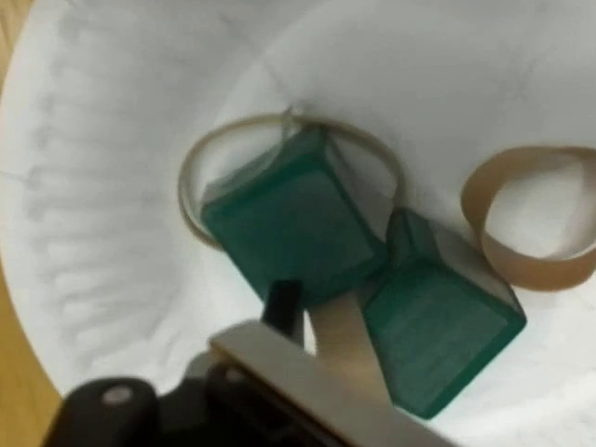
What is the distance between the camera and the surface at [149, 286]? 19.3 centimetres
Give me the range from the camera to the surface at [399, 442]. 8.8 centimetres
I want to know how far the surface at [419, 165] is from the camera. 17.6 centimetres
depth from camera for the surface at [495, 87] 16.6 centimetres
What's the distance to the surface at [1, 150] from the camera position? 17.2 centimetres
Give the depth of the surface at [196, 209] relative to the camera. 18.3 centimetres
Is the surface at [574, 74] less than 28 centimetres from the camera? yes
How distant is the surface at [495, 87] from the surface at [399, 442]? 10.6 centimetres
